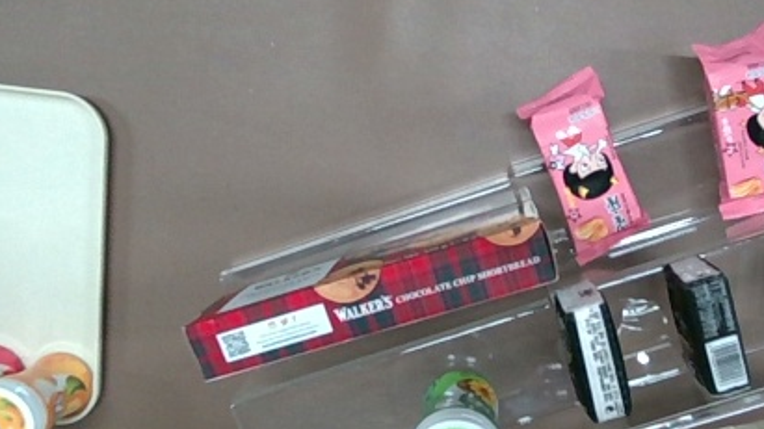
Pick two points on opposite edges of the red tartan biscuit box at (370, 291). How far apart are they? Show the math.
Real span ≈ 23.7 cm
Opposite edges: (190, 342), (546, 242)
Apparent span = √((546 - 190)² + (342 - 242)²) = 370 px
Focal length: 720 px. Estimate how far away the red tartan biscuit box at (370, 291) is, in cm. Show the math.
Distance = focal length · real span / apparent span = 720 · 23.7 / 370 = 46.1 cm
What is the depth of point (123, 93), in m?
0.543
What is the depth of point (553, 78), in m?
0.537
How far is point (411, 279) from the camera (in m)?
0.450
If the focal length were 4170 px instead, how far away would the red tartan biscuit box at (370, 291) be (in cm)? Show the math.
Distance = focal length · real span / apparent span = 4170 · 23.7 / 370 = 267.1 cm
